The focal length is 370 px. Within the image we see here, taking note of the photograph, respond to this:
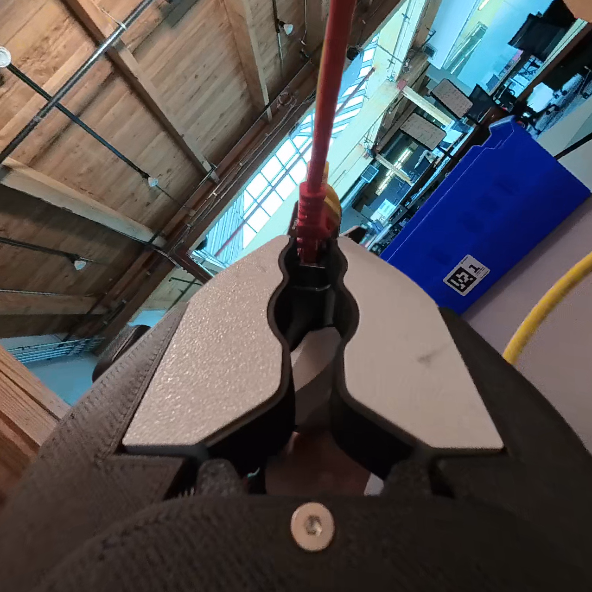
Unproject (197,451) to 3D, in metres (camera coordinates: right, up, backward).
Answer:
(-0.016, -0.026, -0.067)

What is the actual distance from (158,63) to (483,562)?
14.129ft

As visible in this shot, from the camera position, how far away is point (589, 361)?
0.198 m

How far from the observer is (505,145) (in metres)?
0.327

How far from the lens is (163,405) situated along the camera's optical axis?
2.90 inches

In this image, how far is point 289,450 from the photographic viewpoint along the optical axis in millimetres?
211

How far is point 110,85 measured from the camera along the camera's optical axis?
3218mm

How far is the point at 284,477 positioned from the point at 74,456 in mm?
175

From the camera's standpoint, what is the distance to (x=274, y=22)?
14.320 feet

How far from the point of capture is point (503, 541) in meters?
0.050

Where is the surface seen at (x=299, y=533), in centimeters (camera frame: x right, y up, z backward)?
(0.1, -3.2, -5.4)

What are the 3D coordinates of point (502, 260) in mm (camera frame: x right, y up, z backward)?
(216, 40, -375)

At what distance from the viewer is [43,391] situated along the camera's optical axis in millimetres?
902

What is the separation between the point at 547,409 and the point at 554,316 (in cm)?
22.7

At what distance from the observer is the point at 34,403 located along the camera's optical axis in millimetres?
849
